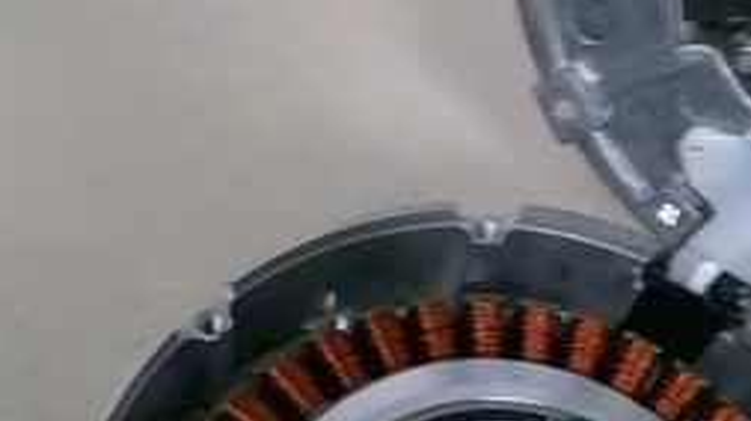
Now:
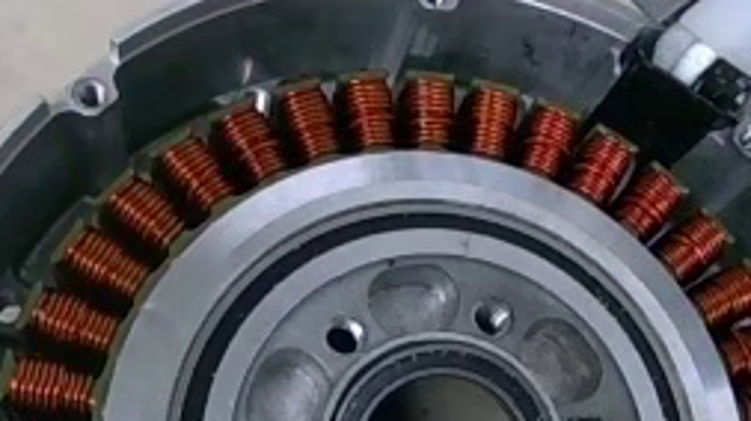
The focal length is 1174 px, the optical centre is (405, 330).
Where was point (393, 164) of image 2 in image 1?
[457, 371]
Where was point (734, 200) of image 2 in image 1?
[748, 388]
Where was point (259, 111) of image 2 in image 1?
[344, 332]
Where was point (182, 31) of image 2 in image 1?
[282, 270]
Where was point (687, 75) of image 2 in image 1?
[698, 286]
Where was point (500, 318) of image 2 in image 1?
out of view
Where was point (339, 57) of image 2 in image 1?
[406, 287]
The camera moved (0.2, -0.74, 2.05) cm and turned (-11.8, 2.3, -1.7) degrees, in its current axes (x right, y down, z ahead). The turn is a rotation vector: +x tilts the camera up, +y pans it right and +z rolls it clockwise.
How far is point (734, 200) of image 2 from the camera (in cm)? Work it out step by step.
In image 1: (748, 388)
Lens distortion: small
Without the rotation = (748, 388) rotated by (11.8, -2.3, 1.7) degrees = (702, 155)
Parallax in y = 155 − 200 = -45 px
Pixels from centre = 155 − 330 = -175 px
Depth = (focal length × move down − pixels from centre × move ahead) / parallax = (1174 × (-0.74) − (-175) × 2.05) / (-45) = (-868.76 − (-358.75)) / (-45) = -510.01 / (-45) = 11.3 cm
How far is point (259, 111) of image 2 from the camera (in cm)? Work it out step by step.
In image 1: (344, 332)
Lens distortion: small
Without the rotation = (344, 332) rotated by (11.8, -2.3, 1.7) degrees = (298, 84)
Parallax in x = 298 − 259 = 39 px
Pixels from centre = 298 − 405 = -107 px
Depth = (focal length × move right − pixels from centre × move ahead) / parallax = (1174 × 0.2 − (-107) × 2.05) / 39 = (234.8 − (-219.35)) / 39 = 454.15 / 39 = 11.6 cm
